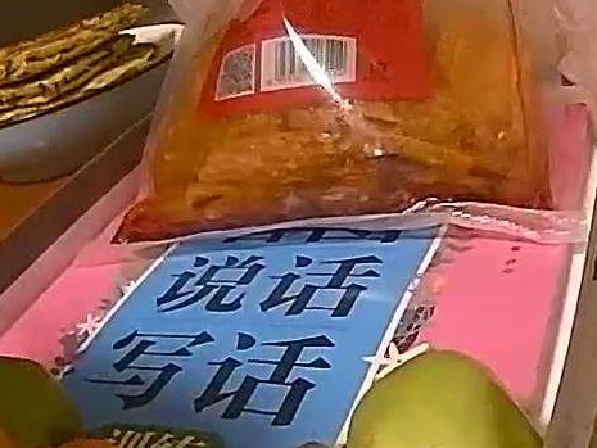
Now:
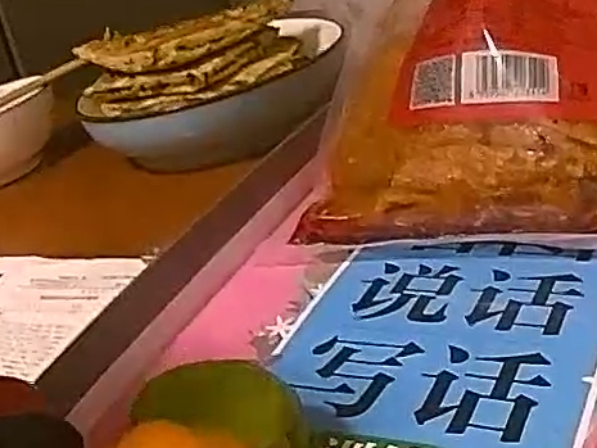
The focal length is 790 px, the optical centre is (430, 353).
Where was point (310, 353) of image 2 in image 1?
[110, 348]
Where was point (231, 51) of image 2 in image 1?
[83, 61]
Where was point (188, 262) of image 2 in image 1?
[7, 266]
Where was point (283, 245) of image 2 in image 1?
[105, 245]
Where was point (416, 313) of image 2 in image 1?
[214, 303]
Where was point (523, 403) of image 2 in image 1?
[300, 386]
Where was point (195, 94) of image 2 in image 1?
[48, 104]
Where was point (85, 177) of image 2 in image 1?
out of view
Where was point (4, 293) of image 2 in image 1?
out of view
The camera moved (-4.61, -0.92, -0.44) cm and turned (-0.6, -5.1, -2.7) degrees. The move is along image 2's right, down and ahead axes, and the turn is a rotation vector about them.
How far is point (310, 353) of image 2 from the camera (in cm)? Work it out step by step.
In image 1: (110, 348)
Lens distortion: too large to triangulate
Depth ≈ 27.4 cm
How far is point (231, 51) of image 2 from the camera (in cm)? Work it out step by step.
In image 1: (83, 61)
Lens distortion: too large to triangulate
Depth ≈ 46.7 cm
